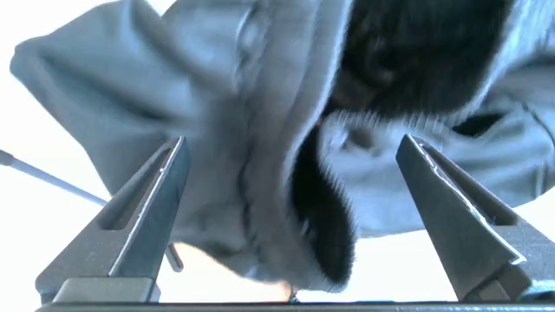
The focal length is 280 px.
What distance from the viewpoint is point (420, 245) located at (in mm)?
1137

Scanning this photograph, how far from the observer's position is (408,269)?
1115mm

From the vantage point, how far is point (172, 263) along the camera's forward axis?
3.699 feet
